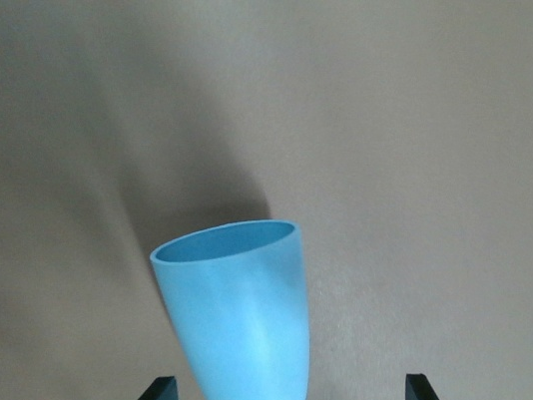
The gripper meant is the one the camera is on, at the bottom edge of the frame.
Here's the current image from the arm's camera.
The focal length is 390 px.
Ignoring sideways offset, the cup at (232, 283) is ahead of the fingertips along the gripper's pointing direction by 1 cm.
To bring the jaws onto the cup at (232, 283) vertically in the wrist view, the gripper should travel 4 cm up.
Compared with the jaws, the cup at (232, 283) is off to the left.
